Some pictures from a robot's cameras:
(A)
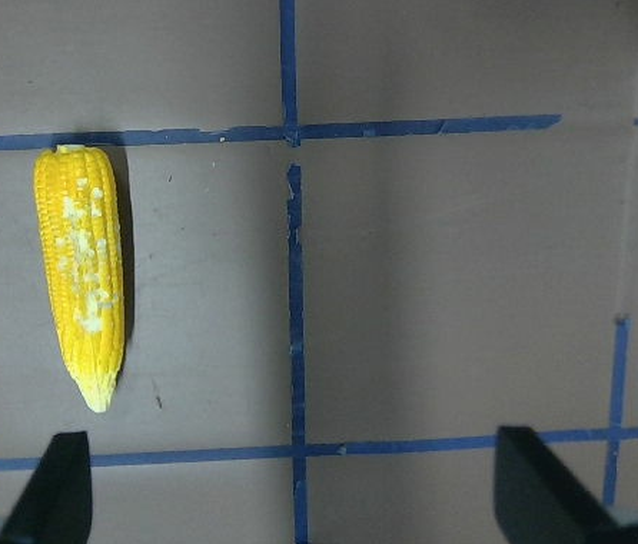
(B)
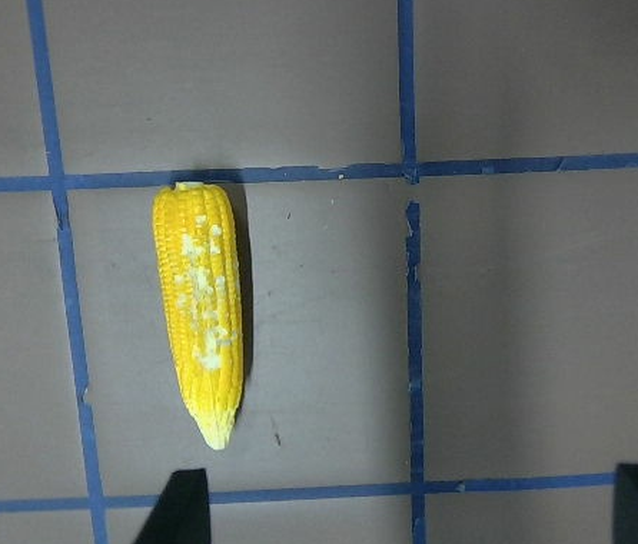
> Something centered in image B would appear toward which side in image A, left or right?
left
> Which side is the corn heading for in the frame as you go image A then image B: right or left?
right
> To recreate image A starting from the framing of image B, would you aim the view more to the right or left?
right
